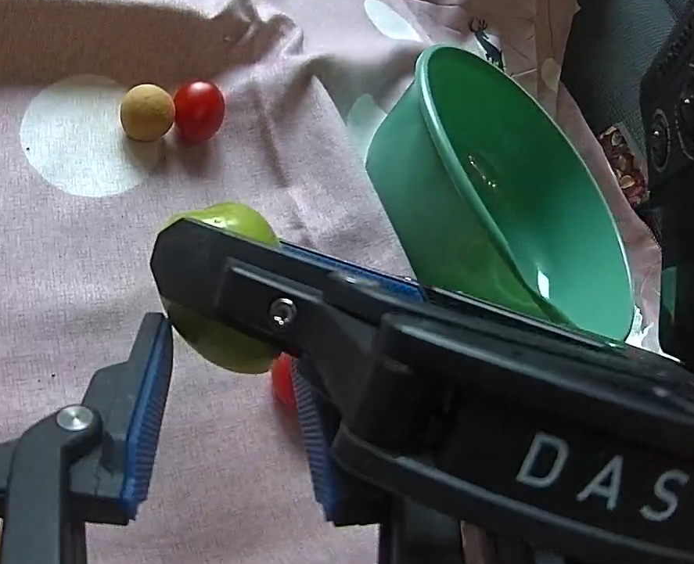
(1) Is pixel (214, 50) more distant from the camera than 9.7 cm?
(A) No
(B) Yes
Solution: B
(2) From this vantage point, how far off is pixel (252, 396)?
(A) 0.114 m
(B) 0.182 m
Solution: B
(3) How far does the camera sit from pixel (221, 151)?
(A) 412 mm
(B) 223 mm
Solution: B
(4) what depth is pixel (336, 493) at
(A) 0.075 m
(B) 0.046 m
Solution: A
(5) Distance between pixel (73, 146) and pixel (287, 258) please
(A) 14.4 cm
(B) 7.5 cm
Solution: A
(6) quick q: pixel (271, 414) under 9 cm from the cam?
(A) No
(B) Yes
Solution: A
